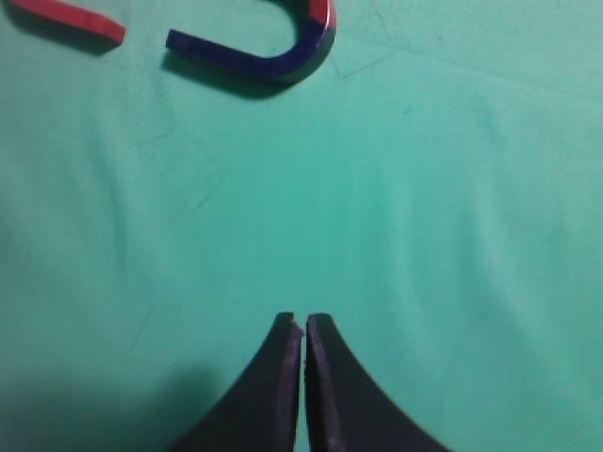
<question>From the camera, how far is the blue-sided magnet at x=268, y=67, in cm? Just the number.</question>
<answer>25.4</answer>
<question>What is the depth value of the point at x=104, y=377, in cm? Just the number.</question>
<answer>28.8</answer>
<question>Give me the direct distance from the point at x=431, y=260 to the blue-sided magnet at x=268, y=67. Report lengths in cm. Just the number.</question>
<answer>13.9</answer>
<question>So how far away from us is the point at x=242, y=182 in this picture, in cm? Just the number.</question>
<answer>27.6</answer>
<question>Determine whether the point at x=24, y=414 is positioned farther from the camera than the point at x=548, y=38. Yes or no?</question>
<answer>Yes</answer>
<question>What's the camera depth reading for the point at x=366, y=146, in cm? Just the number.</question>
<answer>26.2</answer>
